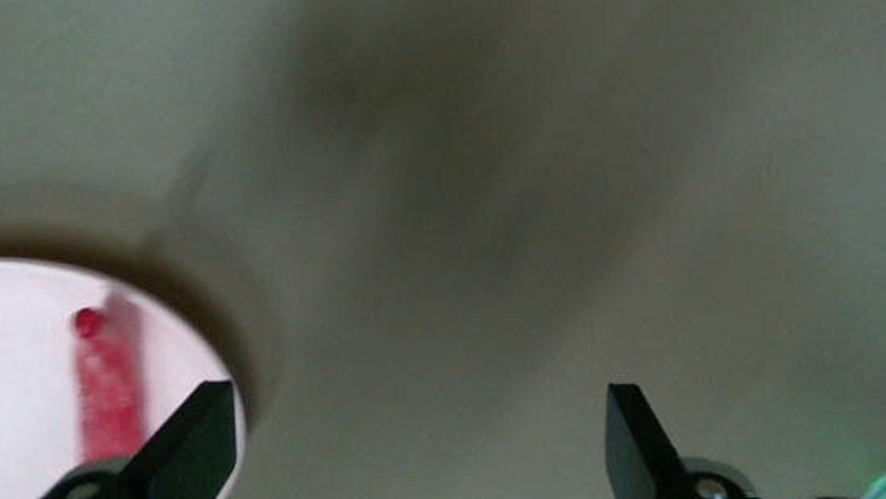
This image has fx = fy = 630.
gap fingertips the chili near (107, 386) ... 212 mm
